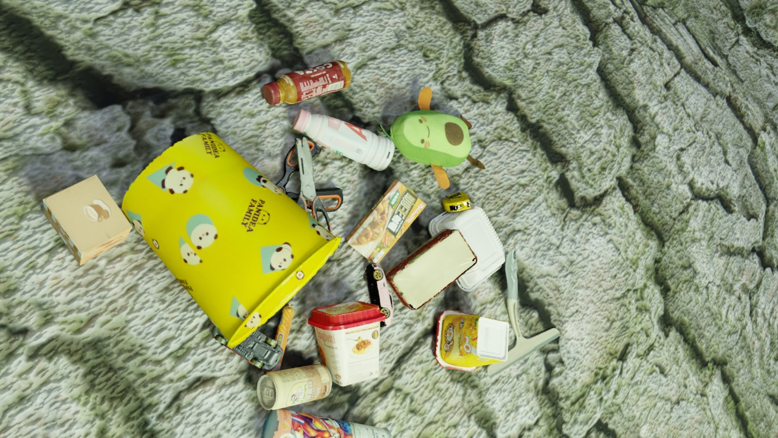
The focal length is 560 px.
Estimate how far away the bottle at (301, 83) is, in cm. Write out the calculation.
Opposite edges: (263, 96), (350, 71)
True size ≈ 17.4 cm
Size in pixels = √((350 − 263)² + (96 − 71)²) = 91 px
Distance = focal length × true size ÷ size in pixels = 560 × 17.4 ÷ 91 = 107.1 cm
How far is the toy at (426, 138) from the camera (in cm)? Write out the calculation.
Opposite edges: (419, 93), (484, 167)
True size ≈ 20.9 cm
Size in pixels = √((484 − 419)² + (167 − 93)²) = 98 px
Distance = focal length × true size ÷ size in pixels = 560 × 20.9 ÷ 98 = 119.4 cm
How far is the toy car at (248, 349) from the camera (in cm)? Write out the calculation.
Opposite edges: (214, 328), (279, 363)
True size ≈ 12.1 cm
Size in pixels = √((279 − 214)² + (363 − 328)²) = 74 px
Distance = focal length × true size ÷ size in pixels = 560 × 12.1 ÷ 74 = 91.6 cm
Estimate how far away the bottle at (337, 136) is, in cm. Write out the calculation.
Opposite edges: (294, 120), (392, 159)
True size ≈ 20.4 cm
Size in pixels = √((392 − 294)² + (159 − 120)²) = 105 px
Distance = focal length × true size ÷ size in pixels = 560 × 20.4 ÷ 105 = 108.8 cm
